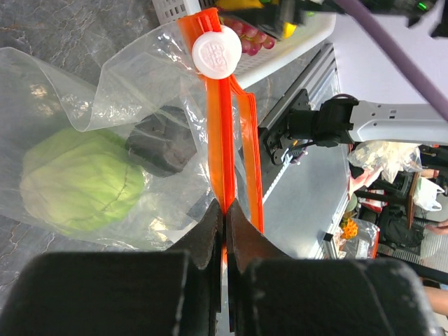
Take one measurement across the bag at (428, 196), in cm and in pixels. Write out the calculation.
True span ≈ 28.2 cm
Endpoints: (425, 209), (433, 182)
Apparent span = √((433 − 425)² + (209 − 182)²) = 28 px
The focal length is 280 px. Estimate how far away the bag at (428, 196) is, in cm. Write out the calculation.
Distance = focal length × true span ÷ apparent span = 280 × 28.2 ÷ 28 = 282.0 cm
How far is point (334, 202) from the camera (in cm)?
93.1
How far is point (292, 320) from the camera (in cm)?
2.9
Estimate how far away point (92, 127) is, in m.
0.284
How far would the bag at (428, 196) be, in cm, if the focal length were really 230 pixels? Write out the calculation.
Distance = focal length × true span ÷ apparent span = 230 × 28.2 ÷ 28 = 231.6 cm
